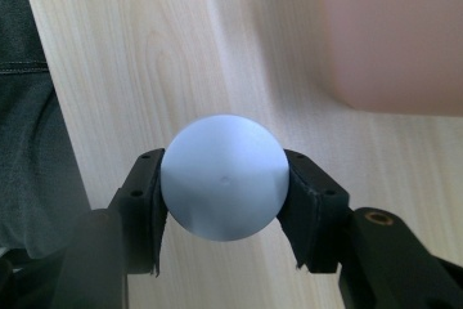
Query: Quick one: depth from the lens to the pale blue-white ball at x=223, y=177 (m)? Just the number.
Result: 0.086
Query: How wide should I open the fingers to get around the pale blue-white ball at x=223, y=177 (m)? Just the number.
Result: 0.040
